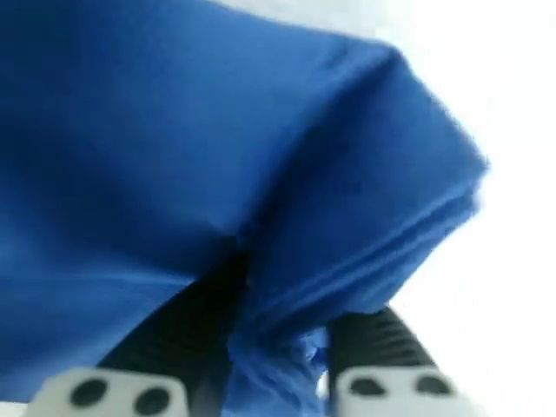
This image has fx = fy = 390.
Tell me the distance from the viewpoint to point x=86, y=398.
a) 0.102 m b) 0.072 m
b
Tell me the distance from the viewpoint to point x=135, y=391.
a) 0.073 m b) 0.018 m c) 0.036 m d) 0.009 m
a
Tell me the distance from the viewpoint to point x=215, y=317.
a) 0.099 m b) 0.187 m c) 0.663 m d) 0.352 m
a
